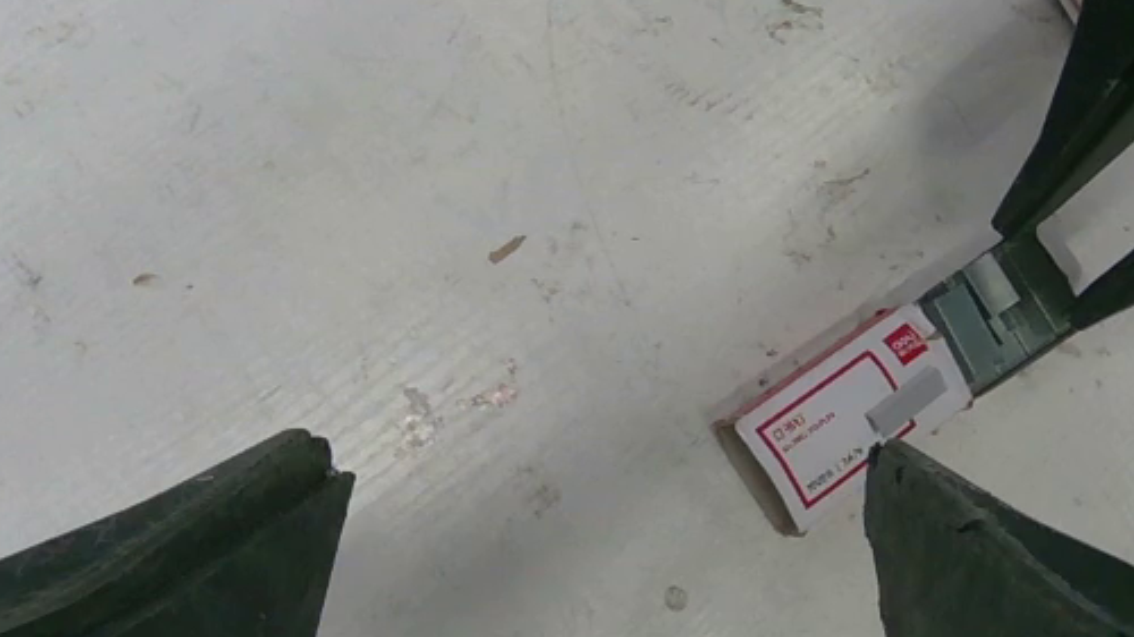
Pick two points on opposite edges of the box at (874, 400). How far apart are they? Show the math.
Real size ≈ 7.2 cm
Edge pixels: (754, 490), (947, 347)
Size in the image = √((947 − 754)² + (490 − 347)²) = 240 px
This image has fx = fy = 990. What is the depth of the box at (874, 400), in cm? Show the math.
Distance from the camera = focal length × real size / size in the image = 990 × 7.2 / 240 = 29.7 cm
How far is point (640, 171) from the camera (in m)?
0.30
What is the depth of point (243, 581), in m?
0.11
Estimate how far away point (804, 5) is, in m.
0.32
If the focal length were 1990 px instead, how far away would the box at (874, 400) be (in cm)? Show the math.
Distance from the camera = focal length × real size / size in the image = 1990 × 7.2 / 240 = 59.7 cm
